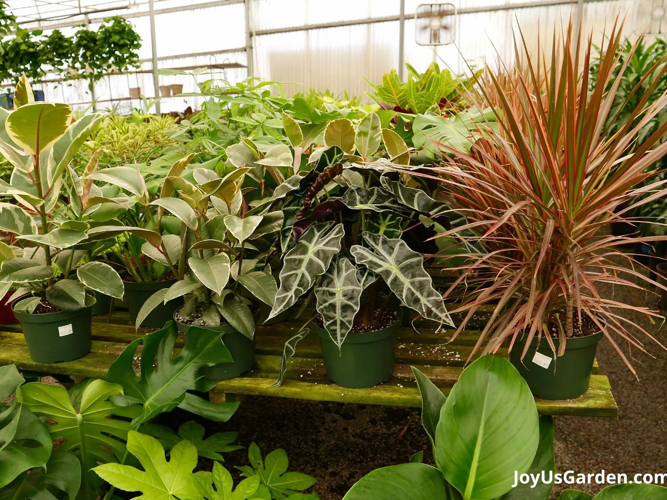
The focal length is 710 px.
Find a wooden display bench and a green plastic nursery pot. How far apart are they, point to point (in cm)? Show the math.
Wooden display bench: at (266, 364), depth ≈ 140.9 cm
Green plastic nursery pot: at (559, 370), depth ≈ 121.2 cm
Difference across the image ≈ 50.9 cm
Depth difference = 140.9 − 121.2 = 19.7 cm
Total distance = √(difference across the image² + depth difference²) = √(50.9² + 19.7²) = 54.6 cm
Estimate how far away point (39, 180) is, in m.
1.34
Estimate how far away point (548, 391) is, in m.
1.23
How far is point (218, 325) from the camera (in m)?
1.31
